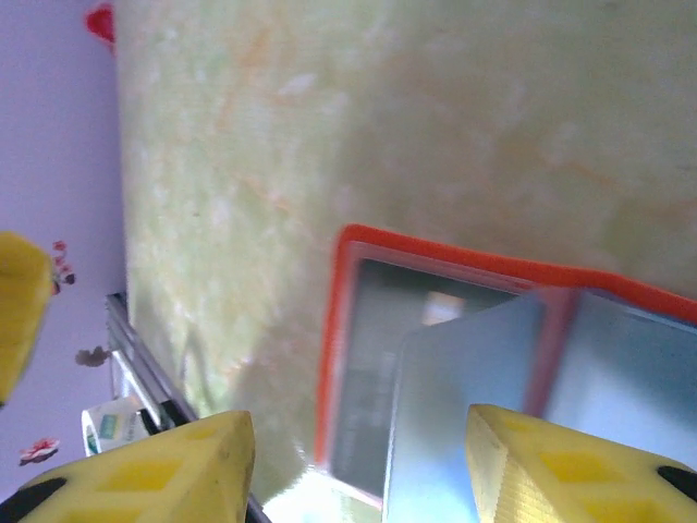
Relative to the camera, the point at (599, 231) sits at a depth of 0.112 m.
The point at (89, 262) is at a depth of 0.531 m.
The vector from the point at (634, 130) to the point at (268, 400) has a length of 0.232 m.
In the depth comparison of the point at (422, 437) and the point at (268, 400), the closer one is the point at (422, 437).
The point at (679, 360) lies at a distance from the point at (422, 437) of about 0.064 m.
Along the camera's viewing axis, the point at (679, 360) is 0.094 m out.
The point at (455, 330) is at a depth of 0.113 m.
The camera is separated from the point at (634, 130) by 0.103 m.
